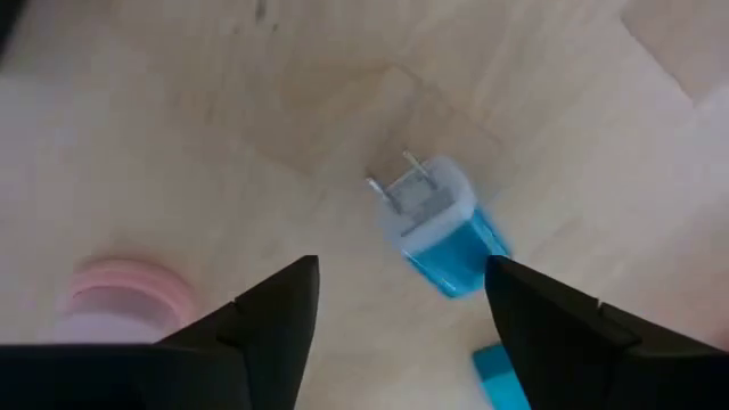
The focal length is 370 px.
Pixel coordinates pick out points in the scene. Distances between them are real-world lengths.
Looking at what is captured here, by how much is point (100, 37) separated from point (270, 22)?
4.0cm

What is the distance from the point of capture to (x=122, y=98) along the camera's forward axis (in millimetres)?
96

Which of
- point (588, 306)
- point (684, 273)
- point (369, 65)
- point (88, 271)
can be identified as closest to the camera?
point (588, 306)

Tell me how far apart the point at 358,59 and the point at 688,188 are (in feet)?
0.468

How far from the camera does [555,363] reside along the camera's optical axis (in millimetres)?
74

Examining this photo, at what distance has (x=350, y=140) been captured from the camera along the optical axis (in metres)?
0.113

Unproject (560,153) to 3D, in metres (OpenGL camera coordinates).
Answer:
(0.067, 0.019, -0.127)

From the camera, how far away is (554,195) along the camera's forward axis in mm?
137

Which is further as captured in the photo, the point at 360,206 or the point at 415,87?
the point at 360,206

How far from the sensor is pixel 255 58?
9.5 centimetres

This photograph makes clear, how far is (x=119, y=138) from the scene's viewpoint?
4.01 inches

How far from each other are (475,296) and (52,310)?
167mm

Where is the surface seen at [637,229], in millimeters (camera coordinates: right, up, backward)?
(115, -9, -156)

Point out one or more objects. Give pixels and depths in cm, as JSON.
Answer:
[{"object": "blue-and-white plug charger", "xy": [439, 228], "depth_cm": 10.1}]

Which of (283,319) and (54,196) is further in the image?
(54,196)

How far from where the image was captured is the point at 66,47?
0.088 metres

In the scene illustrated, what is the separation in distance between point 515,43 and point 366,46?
0.139ft

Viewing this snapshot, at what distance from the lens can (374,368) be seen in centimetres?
18.6
